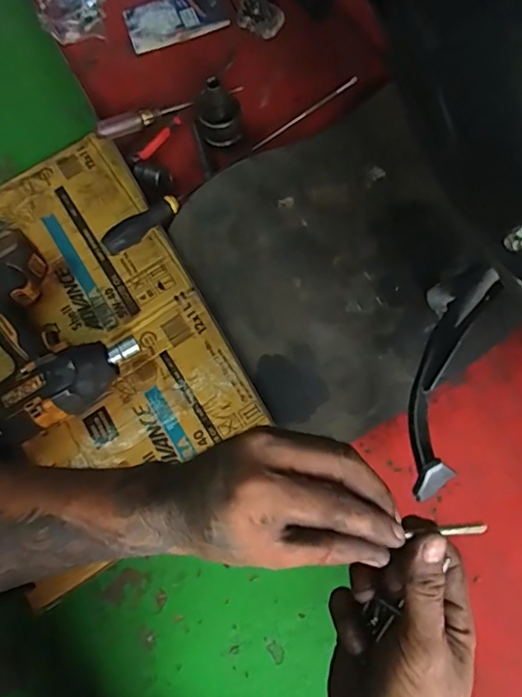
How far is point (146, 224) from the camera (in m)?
0.577
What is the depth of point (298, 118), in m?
0.661
